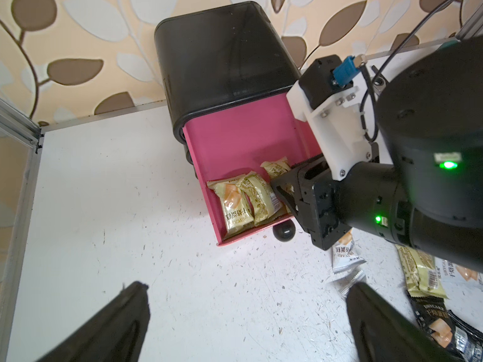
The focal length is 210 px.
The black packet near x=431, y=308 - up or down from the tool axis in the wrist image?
In my own camera frame, to point at the black packet near x=431, y=308 I have to go down.
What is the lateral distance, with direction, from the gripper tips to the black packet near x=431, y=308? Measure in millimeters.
The left/right gap between the gripper fingers and the black packet near x=431, y=308 measures 271 mm right.
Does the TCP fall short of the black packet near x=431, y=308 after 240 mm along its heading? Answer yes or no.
no
